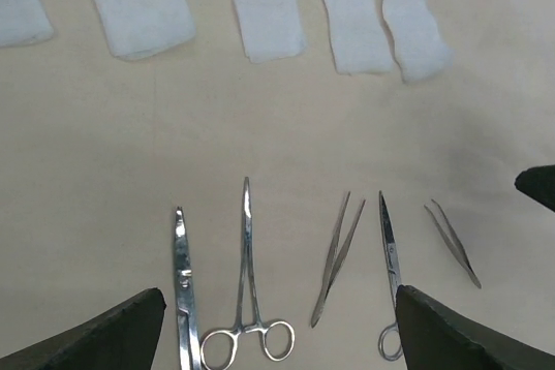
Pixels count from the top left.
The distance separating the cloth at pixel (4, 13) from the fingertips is twenty centimetres.
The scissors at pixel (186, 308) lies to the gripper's left.
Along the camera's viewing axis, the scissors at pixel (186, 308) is twenty-five centimetres out.
